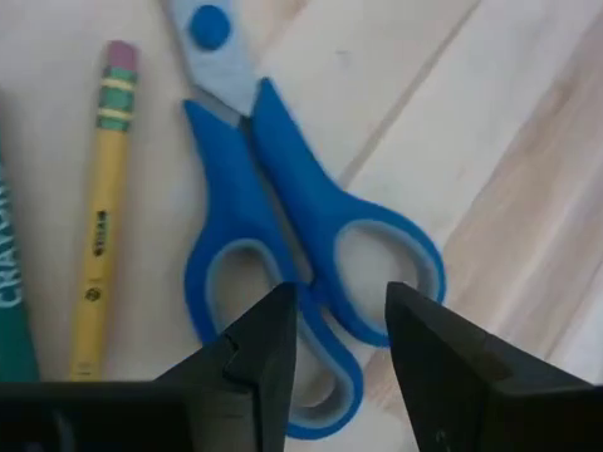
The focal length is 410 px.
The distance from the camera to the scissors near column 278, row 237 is 110mm.
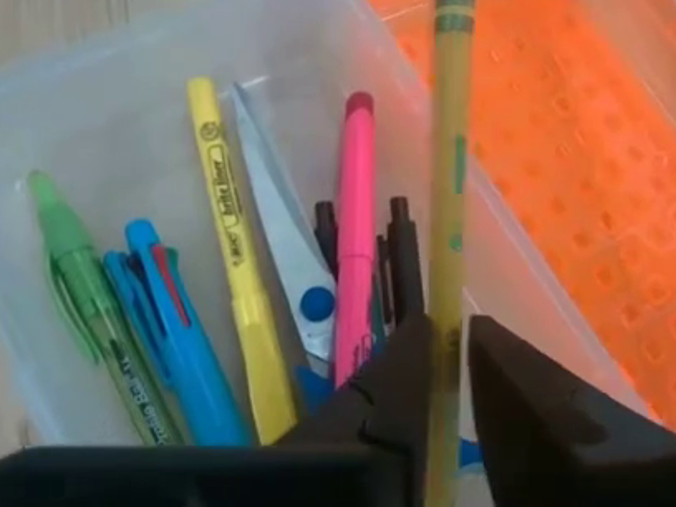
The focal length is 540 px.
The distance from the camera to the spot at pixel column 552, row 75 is 223mm.
